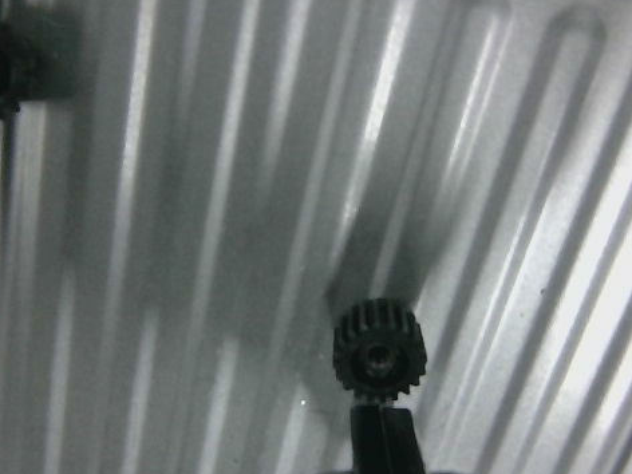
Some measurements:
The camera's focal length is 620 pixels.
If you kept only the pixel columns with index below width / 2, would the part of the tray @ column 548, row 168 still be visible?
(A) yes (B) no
B
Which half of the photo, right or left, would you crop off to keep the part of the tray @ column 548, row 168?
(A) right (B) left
B
